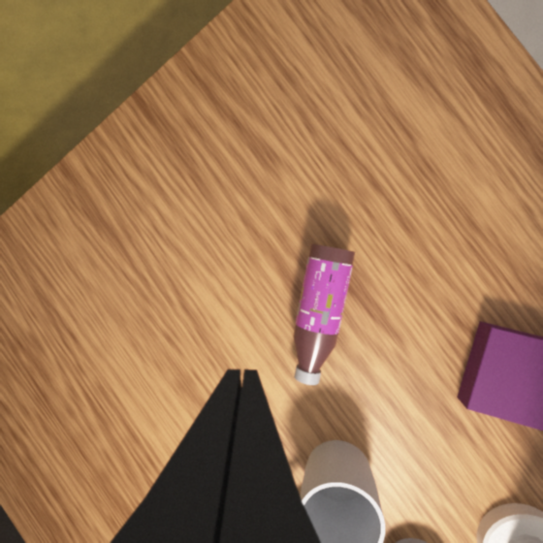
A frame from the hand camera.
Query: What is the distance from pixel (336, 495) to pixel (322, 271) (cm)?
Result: 28.6
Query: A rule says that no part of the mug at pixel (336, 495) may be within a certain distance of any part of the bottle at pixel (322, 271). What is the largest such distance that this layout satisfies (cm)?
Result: 8.2
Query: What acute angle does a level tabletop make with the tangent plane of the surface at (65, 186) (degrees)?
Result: 0
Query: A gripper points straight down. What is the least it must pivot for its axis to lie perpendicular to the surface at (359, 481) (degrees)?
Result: 90
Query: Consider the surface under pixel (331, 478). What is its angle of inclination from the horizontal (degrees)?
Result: 89
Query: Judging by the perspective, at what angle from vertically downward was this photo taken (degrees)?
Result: 10
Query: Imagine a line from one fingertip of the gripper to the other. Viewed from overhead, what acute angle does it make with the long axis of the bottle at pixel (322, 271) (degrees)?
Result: 80
